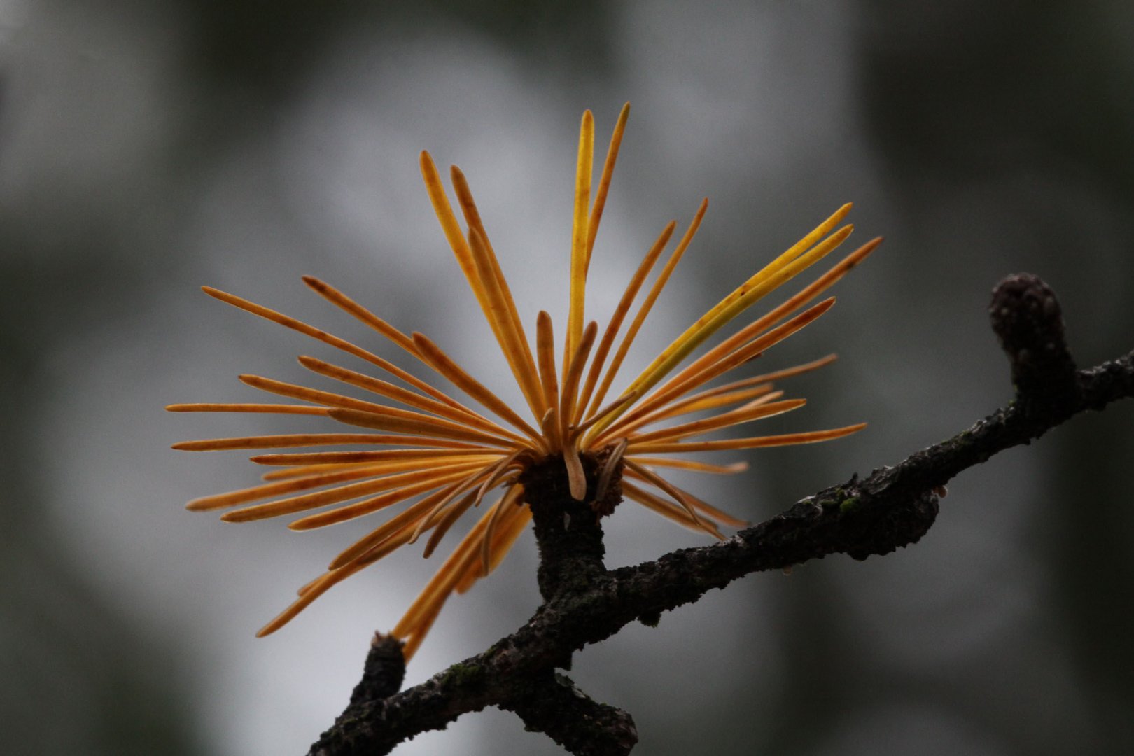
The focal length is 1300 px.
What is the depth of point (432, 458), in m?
0.09
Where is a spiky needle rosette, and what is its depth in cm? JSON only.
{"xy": [552, 393], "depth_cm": 8.2}
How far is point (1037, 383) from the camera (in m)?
0.07
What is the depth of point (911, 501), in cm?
7.5
